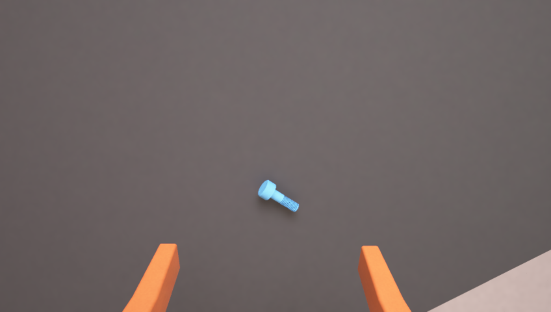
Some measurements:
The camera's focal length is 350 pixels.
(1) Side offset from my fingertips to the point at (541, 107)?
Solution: 6.0 in to the right.
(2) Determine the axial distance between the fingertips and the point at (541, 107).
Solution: 2.5 in.
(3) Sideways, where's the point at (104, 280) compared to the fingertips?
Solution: 5.0 in to the left.
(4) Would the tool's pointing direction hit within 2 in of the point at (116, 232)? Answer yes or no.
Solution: No.
